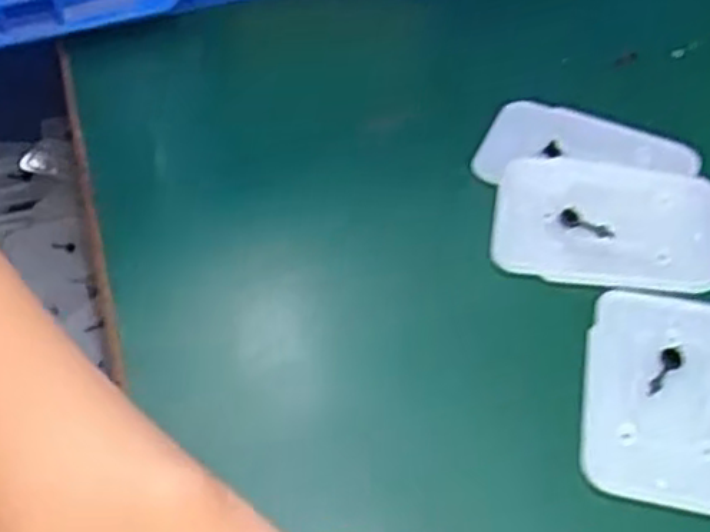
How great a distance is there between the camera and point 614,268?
31.1cm

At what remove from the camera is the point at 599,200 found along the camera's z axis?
32.4cm

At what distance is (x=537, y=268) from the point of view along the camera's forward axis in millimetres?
313

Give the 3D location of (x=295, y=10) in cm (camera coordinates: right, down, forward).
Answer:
(-2.5, -10.9, 42.6)

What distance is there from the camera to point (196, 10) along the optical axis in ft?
1.339

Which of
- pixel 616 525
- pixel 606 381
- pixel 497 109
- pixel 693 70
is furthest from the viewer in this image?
pixel 693 70

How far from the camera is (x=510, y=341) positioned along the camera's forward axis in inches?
11.86

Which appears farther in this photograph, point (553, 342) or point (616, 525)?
point (553, 342)

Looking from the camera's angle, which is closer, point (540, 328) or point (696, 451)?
point (696, 451)

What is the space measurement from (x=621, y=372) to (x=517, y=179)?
7.9 centimetres

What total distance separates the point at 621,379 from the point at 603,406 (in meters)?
0.011

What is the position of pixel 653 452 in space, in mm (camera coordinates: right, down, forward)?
(79, 50, 269)

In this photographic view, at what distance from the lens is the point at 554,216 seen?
322 mm

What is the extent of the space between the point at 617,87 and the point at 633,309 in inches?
5.04

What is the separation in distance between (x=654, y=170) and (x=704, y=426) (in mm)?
95

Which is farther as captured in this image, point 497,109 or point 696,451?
point 497,109

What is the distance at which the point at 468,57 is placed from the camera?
421mm

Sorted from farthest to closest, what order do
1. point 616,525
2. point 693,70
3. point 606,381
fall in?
point 693,70
point 606,381
point 616,525

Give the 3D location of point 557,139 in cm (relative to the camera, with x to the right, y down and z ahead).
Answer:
(6.9, -4.3, 34.6)

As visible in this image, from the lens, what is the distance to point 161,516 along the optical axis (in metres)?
0.206

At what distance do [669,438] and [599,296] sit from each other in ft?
0.170

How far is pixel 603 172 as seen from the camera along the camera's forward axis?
333 millimetres
